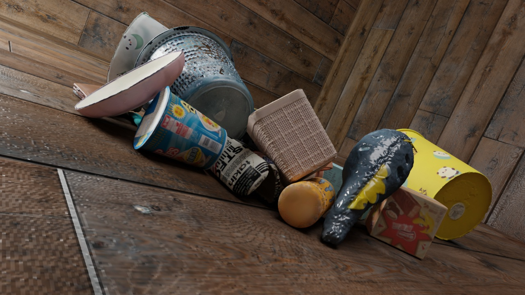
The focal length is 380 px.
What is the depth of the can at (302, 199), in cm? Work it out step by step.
Endpoints: (277, 201), (334, 201)
True size: about 8.1 cm
Size in the image = 334 - 277 = 57 px
Depth = focal length * true size / size in the image = 380 * 8.1 / 57 = 54.0 cm
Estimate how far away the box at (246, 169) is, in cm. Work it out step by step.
Endpoints: (219, 156), (280, 192)
True size: about 10.8 cm
Size in the image = sqrt((280 - 219)^2 + (192 - 156)^2) = 71 px
Depth = focal length * true size / size in the image = 380 * 10.8 / 71 = 57.8 cm
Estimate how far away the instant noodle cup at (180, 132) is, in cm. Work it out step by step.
Endpoints: (144, 113), (219, 156)
True size: about 12.7 cm
Size in the image = sqrt((219 - 144)^2 + (156 - 113)^2) = 86 px
Depth = focal length * true size / size in the image = 380 * 12.7 / 86 = 56.1 cm
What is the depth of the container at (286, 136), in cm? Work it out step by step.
Endpoints: (271, 102), (311, 174)
True size: about 12.2 cm
Size in the image = sqrt((311 - 271)^2 + (174 - 102)^2) = 82 px
Depth = focal length * true size / size in the image = 380 * 12.2 / 82 = 56.5 cm
